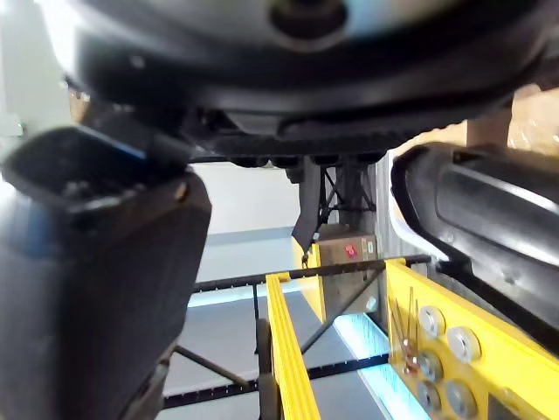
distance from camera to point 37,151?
Point 37,151 appears at a camera distance of 40 millimeters.
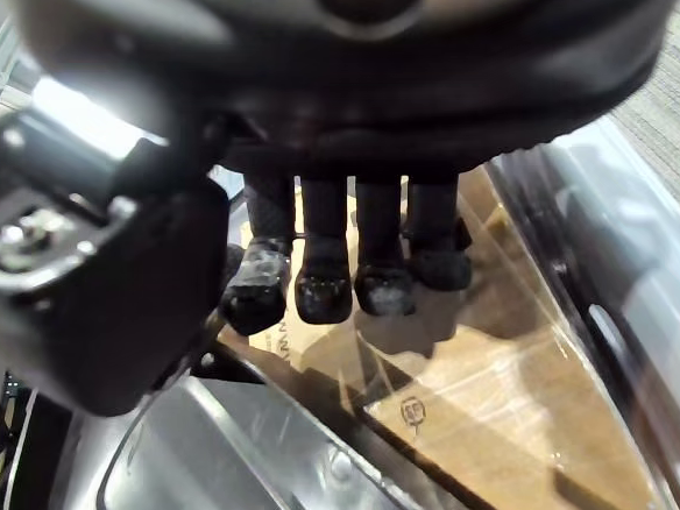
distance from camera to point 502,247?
Point 502,247 appears at a camera distance of 129 millimeters.
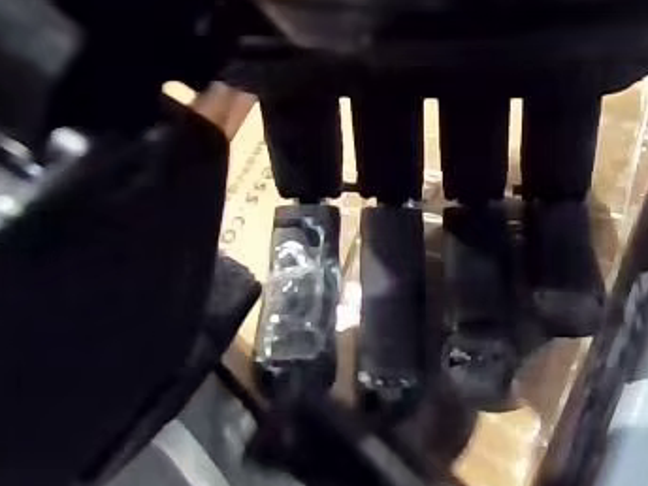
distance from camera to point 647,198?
Point 647,198 appears at a camera distance of 126 millimeters.
